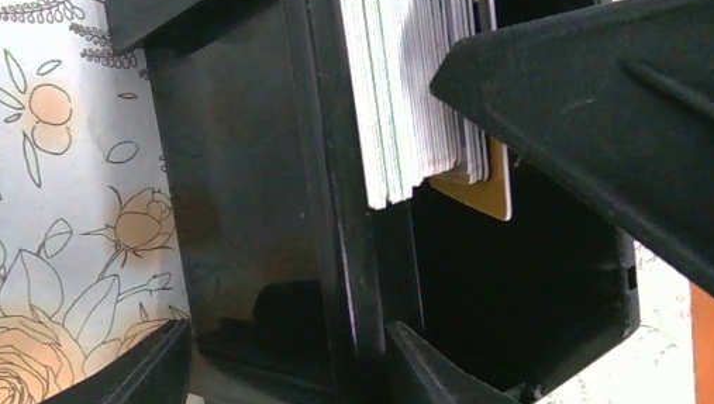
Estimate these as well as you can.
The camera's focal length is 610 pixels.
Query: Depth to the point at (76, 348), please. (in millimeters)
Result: 145
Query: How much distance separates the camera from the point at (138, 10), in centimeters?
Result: 14.6
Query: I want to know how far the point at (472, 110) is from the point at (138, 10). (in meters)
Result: 0.083
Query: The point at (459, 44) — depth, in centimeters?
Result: 12.7
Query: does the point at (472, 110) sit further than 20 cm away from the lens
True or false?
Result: False
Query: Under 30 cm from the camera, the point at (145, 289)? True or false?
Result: True
